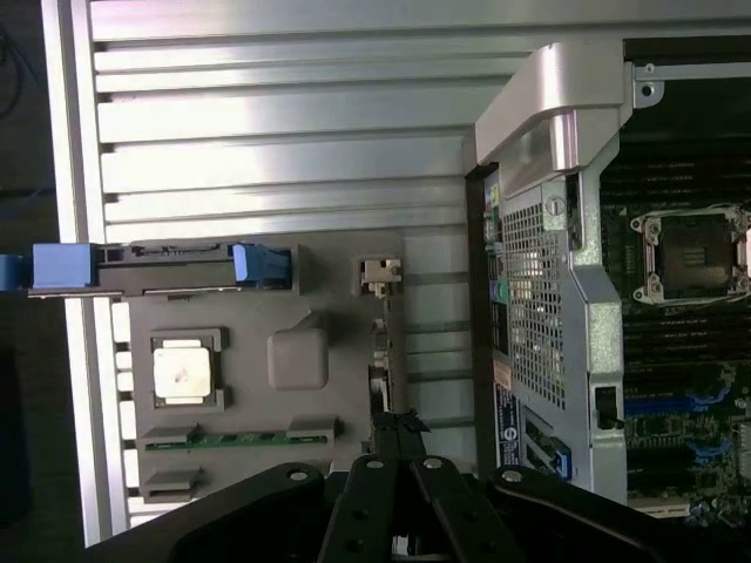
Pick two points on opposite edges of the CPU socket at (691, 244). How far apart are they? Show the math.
Real span ≈ 7.3 cm
Endpoints: (690, 210), (693, 303)
Span in the image = √((693 - 690)² + (303 - 210)²) = 93 px
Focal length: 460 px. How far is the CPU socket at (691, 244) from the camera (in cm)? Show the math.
Depth = focal length · real span / span in the image = 460 · 7.3 / 93 = 36.1 cm
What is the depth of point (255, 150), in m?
0.37
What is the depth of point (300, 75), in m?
0.37
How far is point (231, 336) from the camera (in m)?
0.37
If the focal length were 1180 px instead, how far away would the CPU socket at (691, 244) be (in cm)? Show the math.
Depth = focal length · real span / span in the image = 1180 · 7.3 / 93 = 92.6 cm
